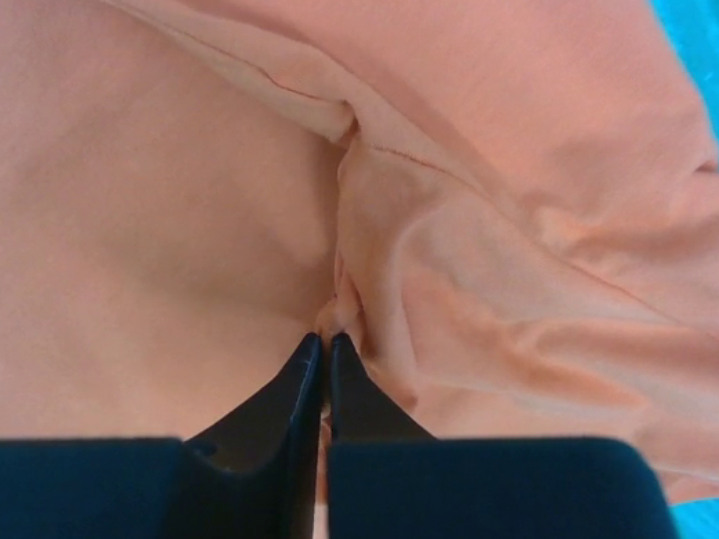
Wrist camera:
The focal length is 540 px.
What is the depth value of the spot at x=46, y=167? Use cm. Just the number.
12.2

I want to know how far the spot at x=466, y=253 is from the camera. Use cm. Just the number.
14.5

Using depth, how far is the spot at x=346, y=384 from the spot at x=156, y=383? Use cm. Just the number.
8.0

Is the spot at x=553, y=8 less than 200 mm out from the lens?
Yep

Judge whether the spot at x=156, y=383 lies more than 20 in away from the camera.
Nope

